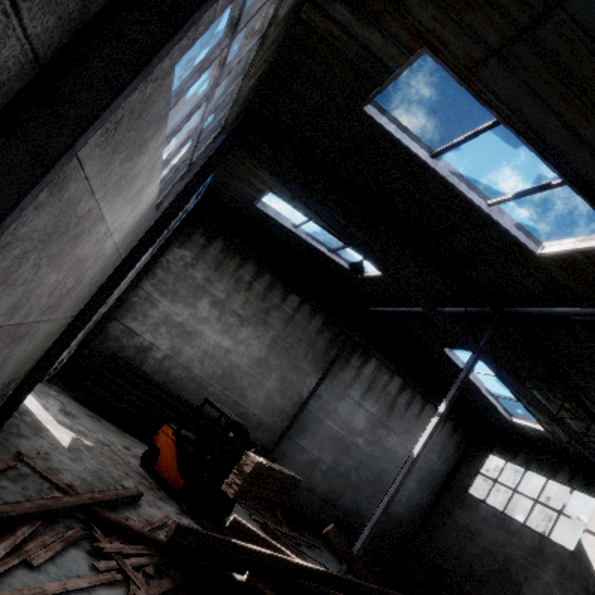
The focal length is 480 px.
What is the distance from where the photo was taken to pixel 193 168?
903 centimetres

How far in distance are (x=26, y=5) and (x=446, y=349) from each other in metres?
17.6

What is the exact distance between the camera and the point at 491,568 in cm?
1665

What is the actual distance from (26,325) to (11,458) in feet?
13.7

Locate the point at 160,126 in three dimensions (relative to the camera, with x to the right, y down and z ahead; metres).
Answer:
(-1.18, -1.48, 4.33)

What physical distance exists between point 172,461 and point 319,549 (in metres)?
7.64

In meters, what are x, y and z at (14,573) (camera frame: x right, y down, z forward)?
(-3.30, 3.25, 5.72)

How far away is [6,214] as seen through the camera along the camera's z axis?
187 centimetres

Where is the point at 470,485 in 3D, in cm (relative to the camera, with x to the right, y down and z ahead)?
(756, 820, 2006)

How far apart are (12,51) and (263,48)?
17.3 ft

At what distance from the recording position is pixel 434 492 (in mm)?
20893

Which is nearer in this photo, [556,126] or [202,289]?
[556,126]

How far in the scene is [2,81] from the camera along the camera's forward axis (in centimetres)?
175

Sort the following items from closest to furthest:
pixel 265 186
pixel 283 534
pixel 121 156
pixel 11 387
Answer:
1. pixel 121 156
2. pixel 11 387
3. pixel 265 186
4. pixel 283 534

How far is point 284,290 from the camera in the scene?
1902 centimetres

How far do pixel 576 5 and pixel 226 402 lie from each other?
53.0 ft

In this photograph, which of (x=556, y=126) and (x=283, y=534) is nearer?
(x=556, y=126)

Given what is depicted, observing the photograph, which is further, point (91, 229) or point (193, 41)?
point (91, 229)

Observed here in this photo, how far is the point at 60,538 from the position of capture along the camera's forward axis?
6.90 meters

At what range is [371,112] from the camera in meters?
8.02

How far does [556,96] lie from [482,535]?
17.4 metres

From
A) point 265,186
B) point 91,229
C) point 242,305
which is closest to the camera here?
point 91,229

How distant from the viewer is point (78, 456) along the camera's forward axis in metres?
10.5
